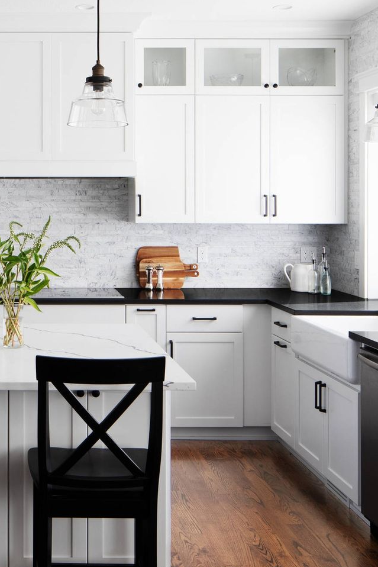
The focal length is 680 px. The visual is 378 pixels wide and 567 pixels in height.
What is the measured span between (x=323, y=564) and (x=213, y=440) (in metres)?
1.75

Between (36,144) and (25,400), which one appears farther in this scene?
(36,144)

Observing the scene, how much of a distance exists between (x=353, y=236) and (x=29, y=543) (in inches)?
115

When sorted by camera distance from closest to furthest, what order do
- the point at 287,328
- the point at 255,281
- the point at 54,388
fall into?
the point at 54,388
the point at 287,328
the point at 255,281

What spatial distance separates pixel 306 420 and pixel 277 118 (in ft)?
6.53

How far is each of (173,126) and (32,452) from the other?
2.72 metres

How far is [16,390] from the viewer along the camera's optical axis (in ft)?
7.71

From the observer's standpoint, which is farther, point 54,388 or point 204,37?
point 204,37

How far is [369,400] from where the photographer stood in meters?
2.78

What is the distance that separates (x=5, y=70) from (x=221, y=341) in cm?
215

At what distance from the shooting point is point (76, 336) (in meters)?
2.97

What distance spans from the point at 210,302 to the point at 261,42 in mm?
1724

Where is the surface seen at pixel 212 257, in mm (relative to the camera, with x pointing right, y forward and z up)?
(164, 4869, 183)

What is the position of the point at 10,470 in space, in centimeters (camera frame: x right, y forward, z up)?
(-62, 238, -65)

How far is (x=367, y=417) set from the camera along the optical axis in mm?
2794

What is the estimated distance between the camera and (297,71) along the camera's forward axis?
4.46 m

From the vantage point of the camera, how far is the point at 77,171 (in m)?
4.34

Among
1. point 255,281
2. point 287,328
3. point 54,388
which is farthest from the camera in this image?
point 255,281

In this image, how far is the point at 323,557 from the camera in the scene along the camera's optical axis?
267cm

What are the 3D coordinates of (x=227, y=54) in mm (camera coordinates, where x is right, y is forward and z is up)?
(250, 4458, 1482)

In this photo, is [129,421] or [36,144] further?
[36,144]

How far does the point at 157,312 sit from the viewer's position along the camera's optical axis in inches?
165

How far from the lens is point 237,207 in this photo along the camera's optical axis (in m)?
4.49
